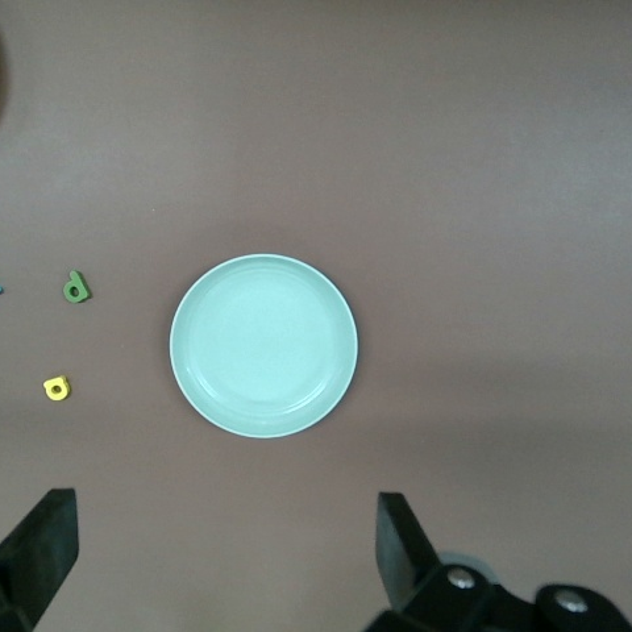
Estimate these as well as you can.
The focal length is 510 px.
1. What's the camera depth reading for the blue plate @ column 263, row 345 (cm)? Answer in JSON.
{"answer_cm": 55.9}
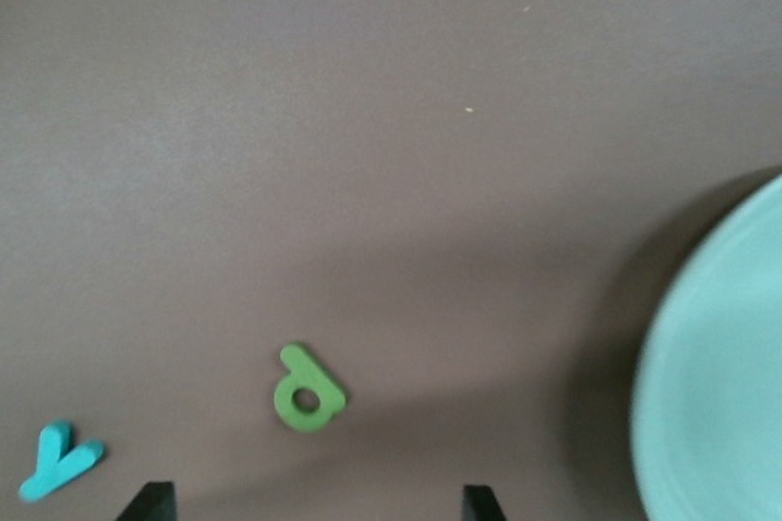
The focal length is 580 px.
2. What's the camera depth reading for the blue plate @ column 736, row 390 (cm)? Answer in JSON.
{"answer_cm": 22.3}
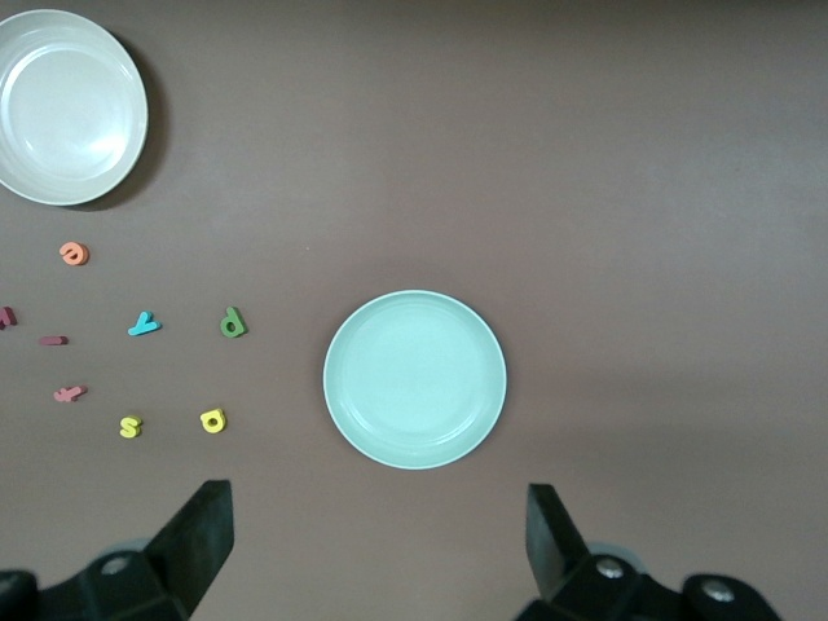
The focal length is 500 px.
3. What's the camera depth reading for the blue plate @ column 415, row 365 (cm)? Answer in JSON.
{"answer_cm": 56.2}
